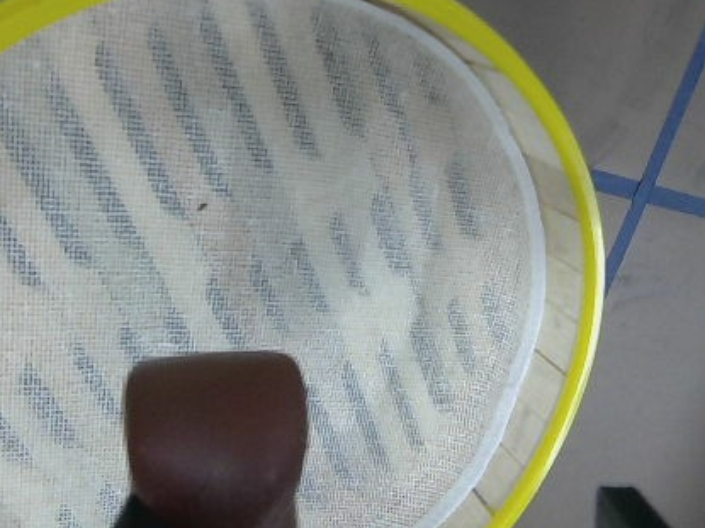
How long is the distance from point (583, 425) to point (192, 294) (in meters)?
0.297

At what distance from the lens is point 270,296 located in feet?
0.782

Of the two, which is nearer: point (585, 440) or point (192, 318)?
point (192, 318)

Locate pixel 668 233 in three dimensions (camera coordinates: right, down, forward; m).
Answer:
(0.165, -0.016, 0.419)

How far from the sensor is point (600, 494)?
149 millimetres

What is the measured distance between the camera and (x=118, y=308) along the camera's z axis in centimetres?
21.9

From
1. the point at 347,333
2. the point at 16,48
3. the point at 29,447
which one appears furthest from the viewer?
the point at 347,333

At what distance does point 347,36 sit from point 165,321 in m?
0.096

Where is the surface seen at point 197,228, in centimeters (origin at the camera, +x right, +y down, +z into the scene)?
(-4.4, -1.0, 22.0)

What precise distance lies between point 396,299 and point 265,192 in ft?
0.196

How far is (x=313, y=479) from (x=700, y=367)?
297 millimetres

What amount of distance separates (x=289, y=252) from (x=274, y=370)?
8.5 cm

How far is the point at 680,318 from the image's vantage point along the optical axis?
17.67 inches

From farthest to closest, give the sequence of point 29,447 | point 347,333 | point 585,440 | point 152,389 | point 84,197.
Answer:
point 585,440 → point 347,333 → point 29,447 → point 84,197 → point 152,389

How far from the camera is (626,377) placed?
0.451m

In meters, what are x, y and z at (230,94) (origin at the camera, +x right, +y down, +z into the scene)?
(-0.033, -0.046, 0.208)

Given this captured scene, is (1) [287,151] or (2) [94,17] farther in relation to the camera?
(1) [287,151]

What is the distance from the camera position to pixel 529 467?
26.0 cm

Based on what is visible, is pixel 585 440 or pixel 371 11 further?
pixel 585 440

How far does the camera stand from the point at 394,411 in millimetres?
274

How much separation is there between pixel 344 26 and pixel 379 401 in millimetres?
126

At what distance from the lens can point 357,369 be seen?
0.858 ft

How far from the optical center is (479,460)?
274 millimetres
